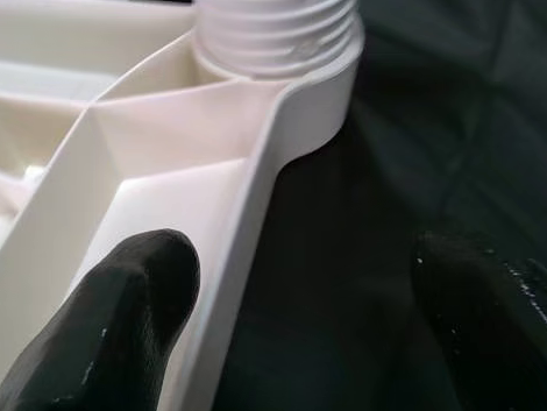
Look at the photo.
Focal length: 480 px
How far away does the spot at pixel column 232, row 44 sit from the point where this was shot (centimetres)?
14.4 centimetres
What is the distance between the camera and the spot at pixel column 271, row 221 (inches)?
6.0 inches
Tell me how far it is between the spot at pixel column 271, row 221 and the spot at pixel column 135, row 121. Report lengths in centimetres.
5.6 centimetres
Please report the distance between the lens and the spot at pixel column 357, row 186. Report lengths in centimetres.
15.9 centimetres
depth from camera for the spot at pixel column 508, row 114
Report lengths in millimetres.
183 millimetres
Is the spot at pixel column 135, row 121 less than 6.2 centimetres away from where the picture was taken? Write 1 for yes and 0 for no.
0
